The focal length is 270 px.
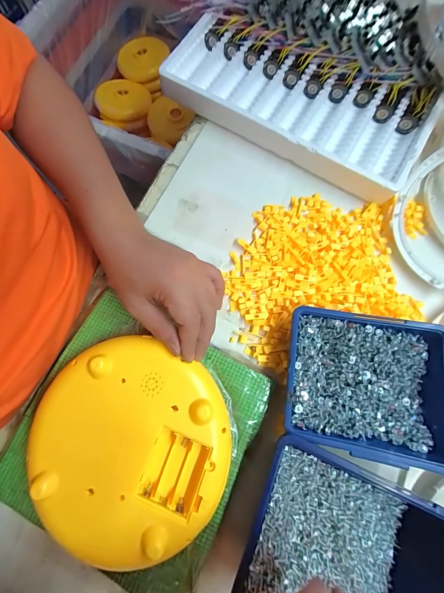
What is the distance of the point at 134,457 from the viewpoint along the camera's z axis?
9.85 inches

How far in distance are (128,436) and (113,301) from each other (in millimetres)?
135

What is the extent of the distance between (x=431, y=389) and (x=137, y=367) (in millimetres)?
272

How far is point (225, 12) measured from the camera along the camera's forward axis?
0.347 meters

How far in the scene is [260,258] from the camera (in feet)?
1.087

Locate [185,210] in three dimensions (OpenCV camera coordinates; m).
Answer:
(-0.049, -0.116, 0.342)

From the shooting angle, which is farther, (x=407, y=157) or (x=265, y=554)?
(x=407, y=157)

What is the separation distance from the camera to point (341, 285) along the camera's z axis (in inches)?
12.74

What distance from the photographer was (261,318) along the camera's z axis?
32.2 centimetres

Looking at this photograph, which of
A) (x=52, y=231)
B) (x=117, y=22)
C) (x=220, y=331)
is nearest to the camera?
(x=52, y=231)

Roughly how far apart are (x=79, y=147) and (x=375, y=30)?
0.415m

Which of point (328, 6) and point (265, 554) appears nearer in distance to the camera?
point (265, 554)

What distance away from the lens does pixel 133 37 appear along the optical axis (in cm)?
82.8

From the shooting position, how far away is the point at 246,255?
334 mm

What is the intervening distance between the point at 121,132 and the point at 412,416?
63.0cm

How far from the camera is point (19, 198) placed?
0.199m

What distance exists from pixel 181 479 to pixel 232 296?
7.12 inches

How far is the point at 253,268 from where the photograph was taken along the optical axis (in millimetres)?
330

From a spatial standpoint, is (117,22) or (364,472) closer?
(364,472)

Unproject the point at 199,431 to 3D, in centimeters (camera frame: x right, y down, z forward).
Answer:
(-2.3, 11.6, 25.5)

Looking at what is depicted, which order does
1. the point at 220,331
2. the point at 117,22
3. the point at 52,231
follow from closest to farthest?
the point at 52,231, the point at 220,331, the point at 117,22

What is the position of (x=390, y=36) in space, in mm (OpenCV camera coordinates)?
(221, -345, 341)

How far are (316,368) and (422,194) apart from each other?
0.265 m
